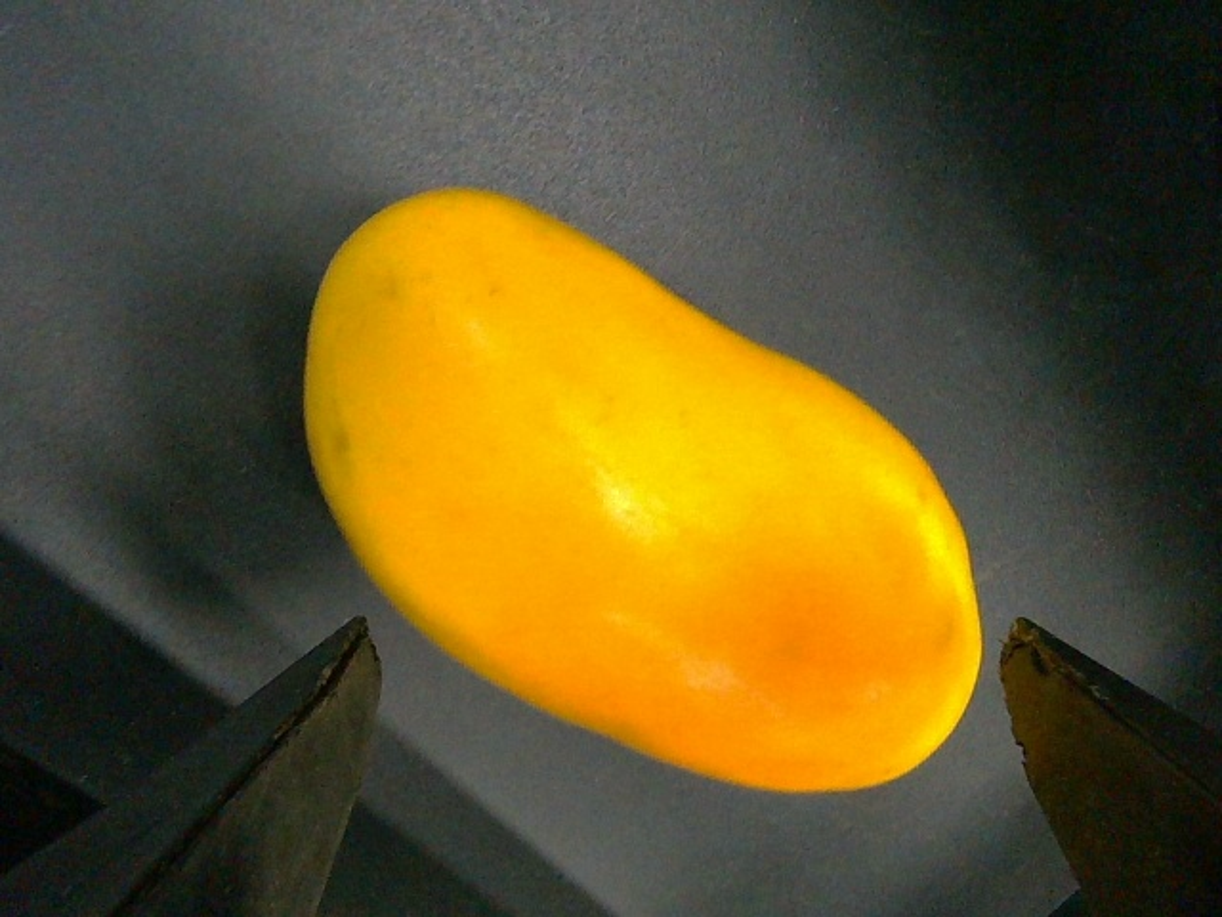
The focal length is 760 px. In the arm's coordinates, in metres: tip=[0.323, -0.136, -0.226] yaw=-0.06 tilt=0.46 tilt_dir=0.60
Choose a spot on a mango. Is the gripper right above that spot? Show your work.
Mango: pixel (625, 507)
Going straight down, the gripper lands at: (671, 638)
Gap right in the image ≈ -0.011 m
Gap up in the image ≈ 0.021 m
Image right, in the arm's axes = (cos(yaw), sin(yaw)) = (cos(-0.06), sin(-0.06)) = (0.998, -0.060)
Image up, in the arm's axes = (-sin(yaw), cos(yaw)) = (0.060, 0.998)
Move = gap right * image right + gap up * image up = -0.011 * (0.998, -0.060) + 0.021 * (0.060, 0.998) = (-0.010, 0.022) m
Target = tip + move = (0.323, -0.136) + (-0.010, 0.022) = (0.313, -0.114) m
Distance to move = sqrt((-0.010)^2 + 0.022^2) = 0.024 m
Lined up (within 0.02 m)? 0.024 >= 0.02, so no
